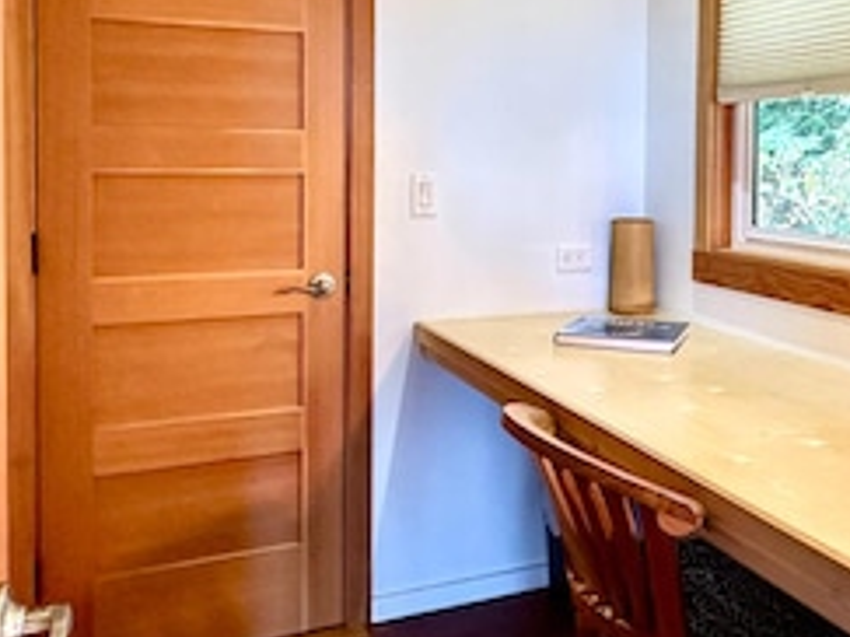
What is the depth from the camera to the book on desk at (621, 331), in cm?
233.7
